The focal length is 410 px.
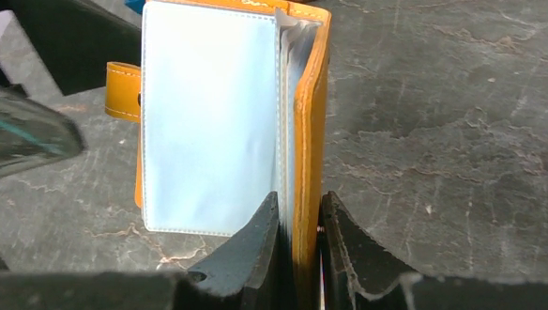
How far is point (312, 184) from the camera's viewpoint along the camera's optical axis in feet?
0.339

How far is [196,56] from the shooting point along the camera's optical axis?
15.3 centimetres

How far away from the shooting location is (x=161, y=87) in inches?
6.20

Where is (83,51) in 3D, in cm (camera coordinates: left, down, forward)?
(10.2, -5.6, 22.6)

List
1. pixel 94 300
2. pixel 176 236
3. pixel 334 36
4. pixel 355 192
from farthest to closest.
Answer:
pixel 176 236 → pixel 334 36 → pixel 355 192 → pixel 94 300

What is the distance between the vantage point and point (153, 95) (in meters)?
0.158

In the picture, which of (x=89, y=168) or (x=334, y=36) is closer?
(x=334, y=36)

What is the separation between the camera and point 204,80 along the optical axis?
155 mm

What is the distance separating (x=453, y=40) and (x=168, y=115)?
16.2 cm

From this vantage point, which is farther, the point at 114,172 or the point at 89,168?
the point at 89,168

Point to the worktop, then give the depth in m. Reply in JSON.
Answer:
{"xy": [521, 115], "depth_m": 0.190}

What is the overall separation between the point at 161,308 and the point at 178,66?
0.434ft

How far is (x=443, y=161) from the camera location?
0.205 metres

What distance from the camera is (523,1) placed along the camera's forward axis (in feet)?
0.672

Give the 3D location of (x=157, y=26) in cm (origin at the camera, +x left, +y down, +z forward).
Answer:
(4.2, -4.7, 15.1)

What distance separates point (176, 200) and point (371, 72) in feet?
0.464

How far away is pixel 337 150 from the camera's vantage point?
24.2cm
